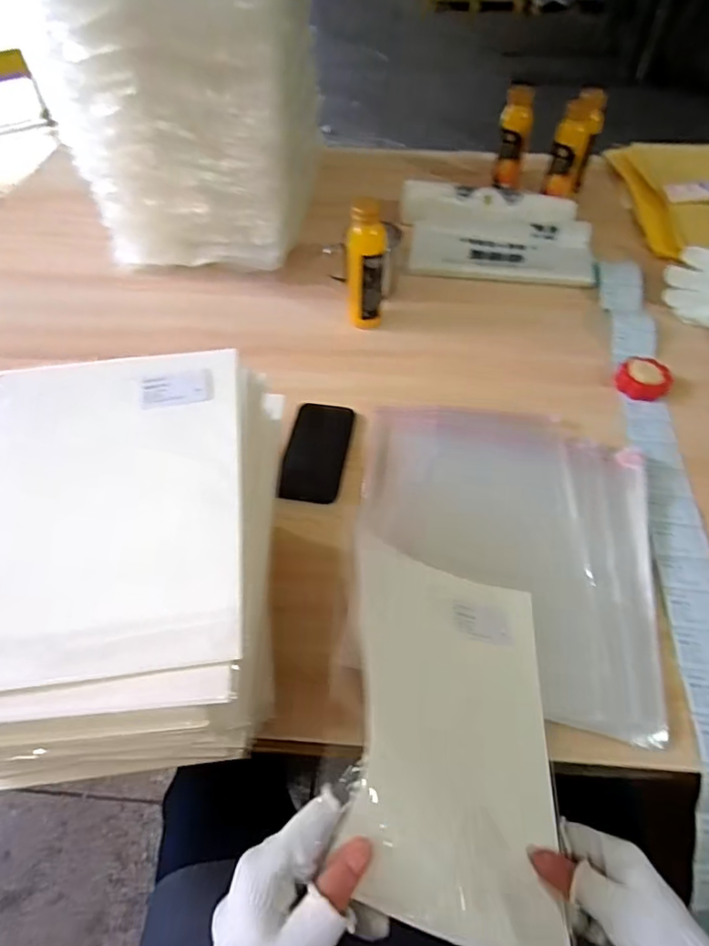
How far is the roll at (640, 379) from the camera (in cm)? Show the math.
Edge pixels: (614, 379), (673, 379)
Physical size ≈ 8.0 cm
Size in pixels = 673 - 614 = 59 px
Focal length ≈ 560 px
Depth = focal length × physical size / size in pixels = 560 × 8.0 / 59 = 75.9 cm
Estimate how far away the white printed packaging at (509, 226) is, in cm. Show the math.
Edge pixels: (402, 224), (591, 242)
Physical size ≈ 31.2 cm
Size in pixels = √((591 - 402)² + (242 - 224)²) = 190 px
Depth = focal length × physical size / size in pixels = 560 × 31.2 / 190 = 92.0 cm
